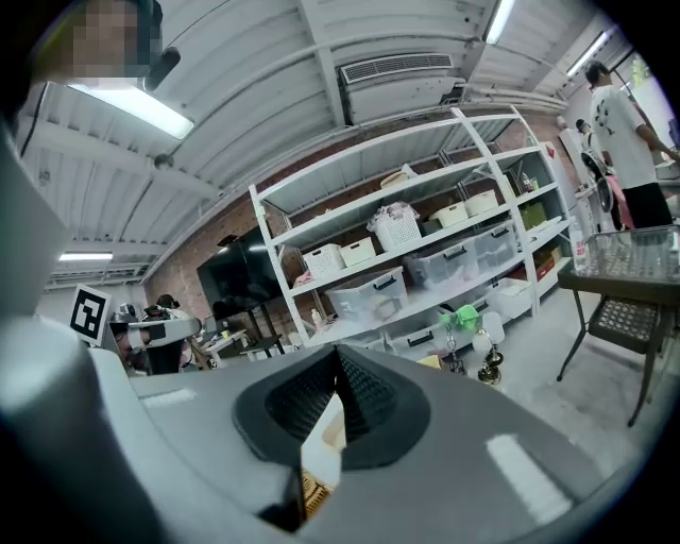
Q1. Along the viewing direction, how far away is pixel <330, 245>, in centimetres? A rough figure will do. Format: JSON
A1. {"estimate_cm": 119}

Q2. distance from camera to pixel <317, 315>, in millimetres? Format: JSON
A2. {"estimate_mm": 1209}

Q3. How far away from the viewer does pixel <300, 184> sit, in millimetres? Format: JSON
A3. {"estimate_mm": 1252}

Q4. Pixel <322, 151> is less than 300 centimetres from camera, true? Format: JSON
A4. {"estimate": true}

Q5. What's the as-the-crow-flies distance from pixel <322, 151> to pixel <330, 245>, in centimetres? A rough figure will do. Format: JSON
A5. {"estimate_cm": 138}

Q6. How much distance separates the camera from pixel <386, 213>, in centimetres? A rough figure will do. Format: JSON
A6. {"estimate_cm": 109}

